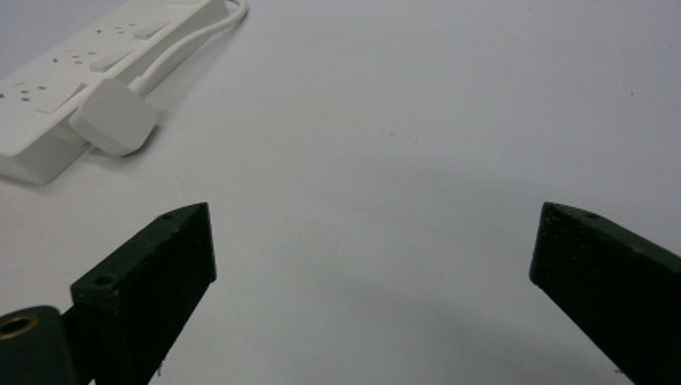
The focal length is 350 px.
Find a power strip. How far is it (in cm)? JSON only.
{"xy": [116, 47], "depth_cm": 25.3}
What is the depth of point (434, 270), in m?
0.141
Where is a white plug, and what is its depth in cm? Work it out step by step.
Pixel: (111, 119)
Opposite edges: (94, 145), (135, 95)
Size in the image = √((135 − 94)² + (145 − 95)²) = 65 px
True size ≈ 3.7 cm
Depth = focal length × true size / size in the image = 350 × 3.7 / 65 = 19.9 cm
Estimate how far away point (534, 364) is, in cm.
11.5
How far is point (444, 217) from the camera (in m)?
0.156
